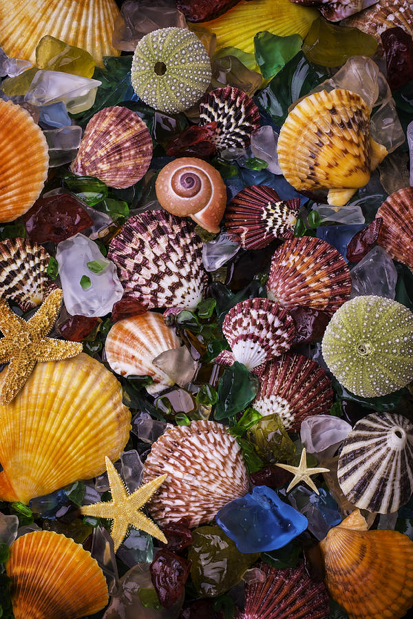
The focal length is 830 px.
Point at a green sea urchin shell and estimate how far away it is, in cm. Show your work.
Location: (171, 69)
Edge pixels: (168, 113), (172, 27)
Span in pixels = √((172 − 168)² + (113 − 27)²) = 86 px
Physical span ≈ 3.7 cm
Depth = focal length × physical span / span in pixels = 830 × 3.7 / 86 = 35.7 cm
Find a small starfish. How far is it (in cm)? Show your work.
Location: (126, 507)
Edge pixels: (106, 457), (165, 543)
Span in pixels = √((165 − 106)² + (543 − 457)²) = 104 px
Physical span ≈ 4.4 cm
Depth = focal length × physical span / span in pixels = 830 × 4.4 / 104 = 35.1 cm
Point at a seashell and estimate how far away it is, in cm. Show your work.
Location: (329, 145)
Edge pixels: (329, 203), (332, 90)
Span in pixels = √((332 − 329)² + (203 − 90)²) = 113 px
Physical span ≈ 5.0 cm
Depth = focal length × physical span / span in pixels = 830 × 5.0 / 113 = 36.7 cm
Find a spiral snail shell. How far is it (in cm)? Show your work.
Location: (193, 191)
Edge pixels: (164, 166), (221, 217)
Span in pixels = √((221 − 164)² + (217 − 166)²) = 76 px
Physical span ≈ 3.4 cm
Depth = focal length × physical span / span in pixels = 830 × 3.4 / 76 = 37.1 cm
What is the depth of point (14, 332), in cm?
36.3
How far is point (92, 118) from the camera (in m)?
0.378
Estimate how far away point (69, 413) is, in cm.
36.7
